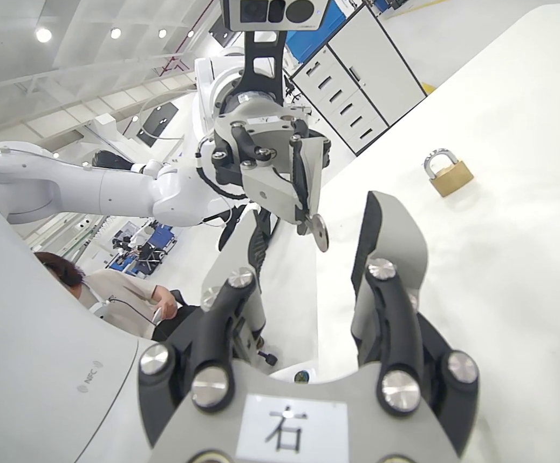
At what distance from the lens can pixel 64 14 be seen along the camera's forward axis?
284.0 centimetres

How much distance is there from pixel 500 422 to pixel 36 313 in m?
0.48

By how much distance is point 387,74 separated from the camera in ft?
6.19

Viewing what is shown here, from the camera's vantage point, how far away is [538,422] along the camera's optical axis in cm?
14.7

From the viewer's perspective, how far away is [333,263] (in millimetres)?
433

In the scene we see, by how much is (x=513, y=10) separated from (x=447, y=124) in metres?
2.74

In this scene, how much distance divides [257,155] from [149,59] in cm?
602.1

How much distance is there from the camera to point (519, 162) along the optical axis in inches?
10.15

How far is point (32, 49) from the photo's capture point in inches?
114.02

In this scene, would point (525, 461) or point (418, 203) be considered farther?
point (418, 203)

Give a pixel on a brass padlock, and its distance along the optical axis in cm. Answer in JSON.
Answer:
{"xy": [449, 175], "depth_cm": 30.1}

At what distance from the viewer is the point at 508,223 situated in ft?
0.77

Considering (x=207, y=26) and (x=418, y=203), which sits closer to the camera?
(x=418, y=203)

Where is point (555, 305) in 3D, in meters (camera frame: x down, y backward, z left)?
(0.056, -0.171, -0.203)

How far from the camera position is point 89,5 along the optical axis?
118.50 inches

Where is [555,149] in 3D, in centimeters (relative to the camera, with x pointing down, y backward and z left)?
(-8.3, -22.9, -28.5)

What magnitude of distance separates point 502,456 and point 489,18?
334.1 cm

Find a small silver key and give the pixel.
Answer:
[318,228]

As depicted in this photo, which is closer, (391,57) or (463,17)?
(391,57)
